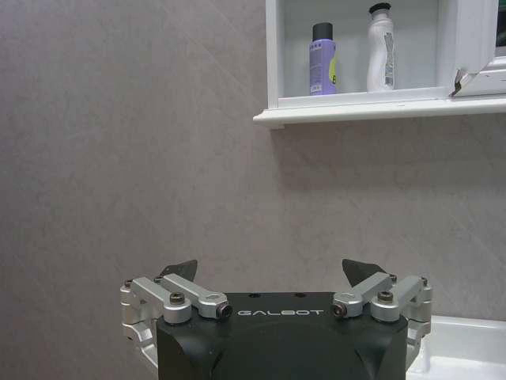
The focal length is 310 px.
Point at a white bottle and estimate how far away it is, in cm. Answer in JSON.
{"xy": [380, 48], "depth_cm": 43.2}
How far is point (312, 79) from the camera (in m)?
0.461
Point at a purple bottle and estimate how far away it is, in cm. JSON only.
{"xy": [323, 58], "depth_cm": 44.6}
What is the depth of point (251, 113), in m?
0.569
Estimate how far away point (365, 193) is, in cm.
59.2
